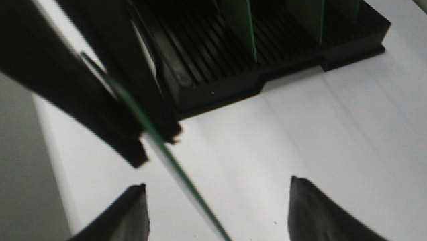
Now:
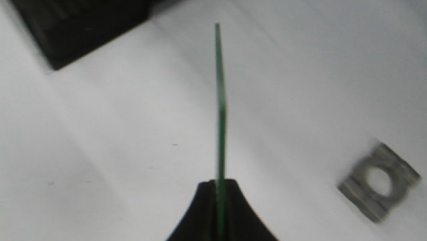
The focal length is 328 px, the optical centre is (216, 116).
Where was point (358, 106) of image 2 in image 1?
out of view
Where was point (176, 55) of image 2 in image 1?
[279, 131]
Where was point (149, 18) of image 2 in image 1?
[260, 93]
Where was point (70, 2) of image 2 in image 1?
[209, 70]
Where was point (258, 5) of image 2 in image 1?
[355, 103]
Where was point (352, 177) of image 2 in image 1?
out of view
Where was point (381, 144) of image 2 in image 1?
out of view
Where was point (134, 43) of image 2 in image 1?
[244, 112]
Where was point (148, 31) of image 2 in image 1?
[257, 104]
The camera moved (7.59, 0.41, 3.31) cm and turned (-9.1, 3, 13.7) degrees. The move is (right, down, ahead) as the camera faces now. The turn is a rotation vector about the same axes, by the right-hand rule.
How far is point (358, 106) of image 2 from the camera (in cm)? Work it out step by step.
Match in image 1: out of view, so can't triangulate
Depth ~ 28.3 cm
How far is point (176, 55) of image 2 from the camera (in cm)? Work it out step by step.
Match in image 1: (279, 131)
Lens distortion: small
Corrected for the turn = (279, 131) rotated by (9.1, -3, -13.7) degrees = (257, 66)
Parallax in x = 257 - 176 = 81 px
Pixels from centre = 257 - 216 = 41 px
Depth = (focal length * move right - pixels from centre * move ahead) / parallax = (328 * 7.59 - 41 * 3.31) / 81 = (2489.52 - 135.71) / 81 = 2353.81 / 81 = 29.1 cm
